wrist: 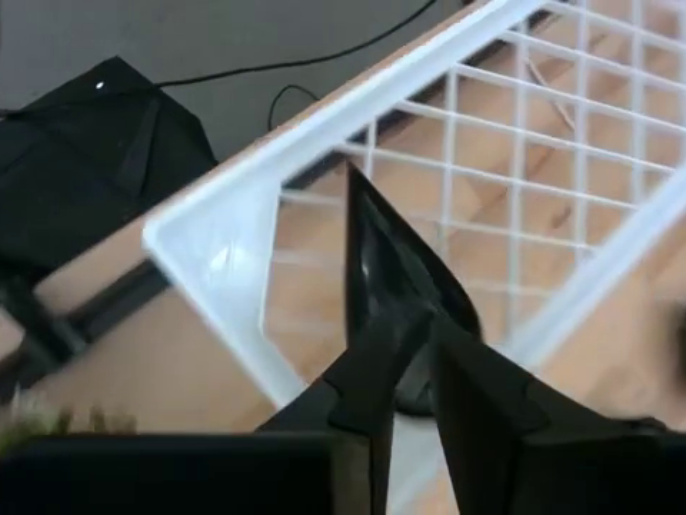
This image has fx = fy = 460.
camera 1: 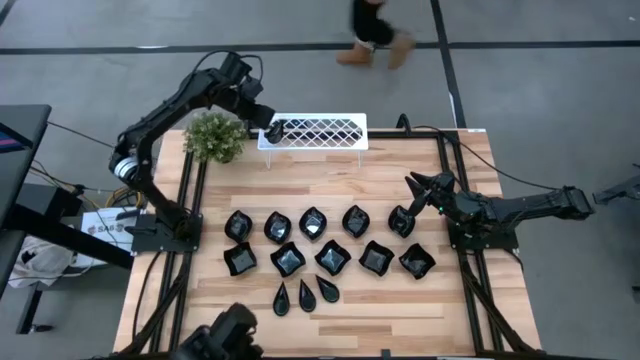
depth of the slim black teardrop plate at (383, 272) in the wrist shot ~169 mm
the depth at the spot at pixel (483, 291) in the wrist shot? ~358 mm
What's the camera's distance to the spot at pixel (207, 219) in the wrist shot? ~175 mm
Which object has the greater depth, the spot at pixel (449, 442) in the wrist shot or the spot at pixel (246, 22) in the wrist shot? the spot at pixel (246, 22) in the wrist shot
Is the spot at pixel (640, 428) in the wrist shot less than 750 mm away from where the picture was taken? yes
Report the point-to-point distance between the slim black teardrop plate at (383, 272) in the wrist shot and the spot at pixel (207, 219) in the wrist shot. ~68 mm
